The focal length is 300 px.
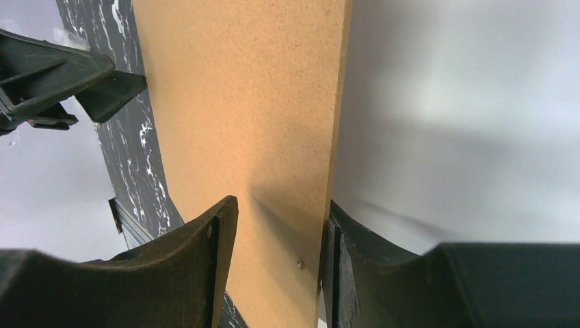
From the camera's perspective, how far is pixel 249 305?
8.13 inches

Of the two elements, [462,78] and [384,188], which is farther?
[384,188]

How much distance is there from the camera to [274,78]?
0.117m

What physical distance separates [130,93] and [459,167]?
1.088 feet

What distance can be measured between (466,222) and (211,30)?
0.160 m

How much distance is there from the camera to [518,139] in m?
0.113

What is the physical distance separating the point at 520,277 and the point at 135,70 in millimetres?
395

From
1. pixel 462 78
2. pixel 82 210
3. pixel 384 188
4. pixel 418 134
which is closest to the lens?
pixel 462 78

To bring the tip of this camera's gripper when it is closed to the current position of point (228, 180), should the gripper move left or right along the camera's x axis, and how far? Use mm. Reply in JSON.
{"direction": "left", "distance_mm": 31}

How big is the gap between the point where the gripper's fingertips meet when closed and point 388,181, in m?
0.062

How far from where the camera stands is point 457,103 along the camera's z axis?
0.124 m

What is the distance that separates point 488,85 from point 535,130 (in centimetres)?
2.4

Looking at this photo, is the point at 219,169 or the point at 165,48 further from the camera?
the point at 165,48

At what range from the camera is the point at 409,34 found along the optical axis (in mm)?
128

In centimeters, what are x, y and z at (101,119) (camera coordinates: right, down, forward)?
(-21.2, -5.3, 33.0)

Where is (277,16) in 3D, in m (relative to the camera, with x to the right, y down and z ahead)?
(-0.005, -0.055, 0.107)

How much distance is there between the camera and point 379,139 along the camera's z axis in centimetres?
15.4

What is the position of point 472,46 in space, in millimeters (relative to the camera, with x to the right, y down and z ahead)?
(70, -47, 114)

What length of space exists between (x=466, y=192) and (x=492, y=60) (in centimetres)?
5.6

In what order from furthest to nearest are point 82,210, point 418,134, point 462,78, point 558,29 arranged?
point 82,210
point 418,134
point 462,78
point 558,29

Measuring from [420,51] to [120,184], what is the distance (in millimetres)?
602

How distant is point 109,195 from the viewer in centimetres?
66.6

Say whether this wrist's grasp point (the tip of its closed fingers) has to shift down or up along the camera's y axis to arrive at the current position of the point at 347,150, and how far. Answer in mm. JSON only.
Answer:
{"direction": "up", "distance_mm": 27}

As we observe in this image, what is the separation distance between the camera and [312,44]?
9.5 centimetres

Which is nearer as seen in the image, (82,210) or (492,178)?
(492,178)

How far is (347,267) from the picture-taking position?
0.245 ft

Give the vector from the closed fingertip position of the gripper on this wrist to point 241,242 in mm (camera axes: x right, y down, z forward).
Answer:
(-23, 31, 39)
